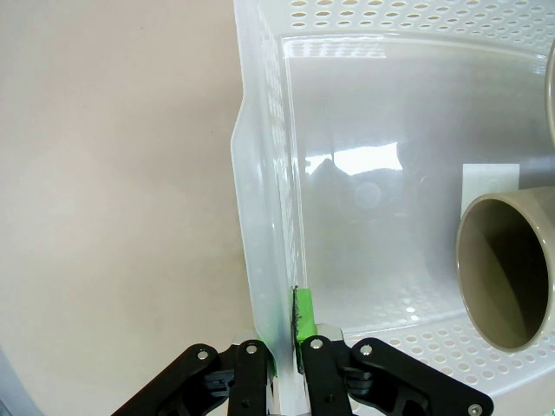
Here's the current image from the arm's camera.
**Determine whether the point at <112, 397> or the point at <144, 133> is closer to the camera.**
The nearer one is the point at <144, 133>.

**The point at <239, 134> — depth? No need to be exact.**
That's 90 millimeters.

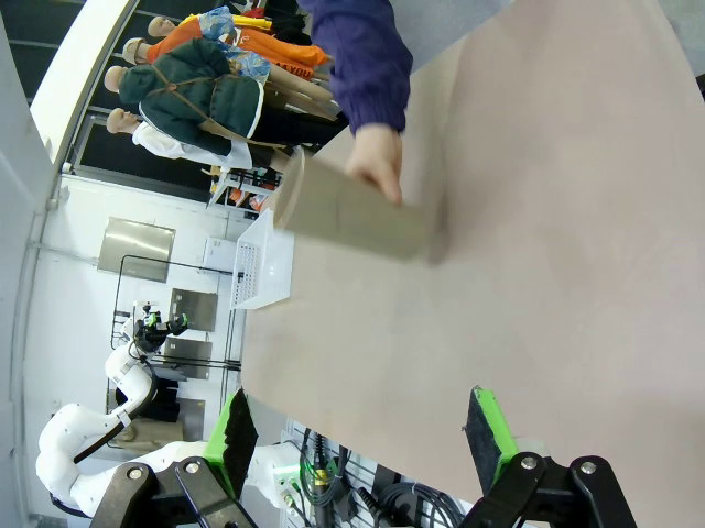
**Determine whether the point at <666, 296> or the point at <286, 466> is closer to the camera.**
The nearer one is the point at <666, 296>.

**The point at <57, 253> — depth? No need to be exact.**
That's 3287 millimeters.

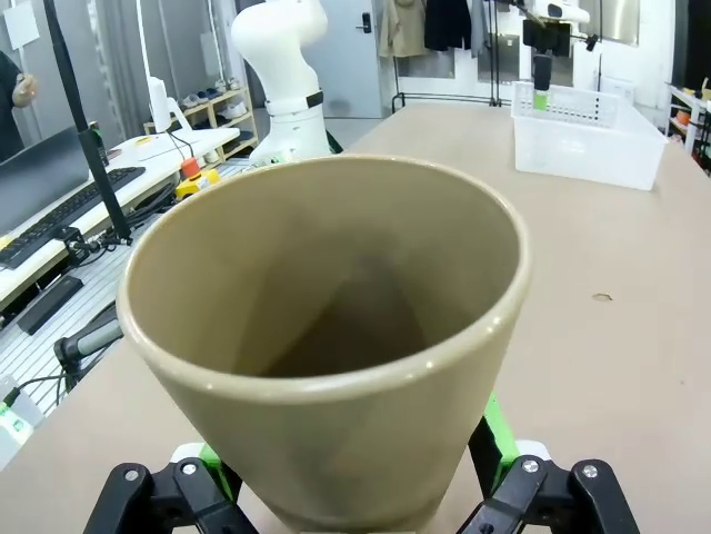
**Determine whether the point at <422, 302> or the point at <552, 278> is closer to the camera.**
The nearer one is the point at <422, 302>.

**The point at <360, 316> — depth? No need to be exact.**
That's 152 millimeters.

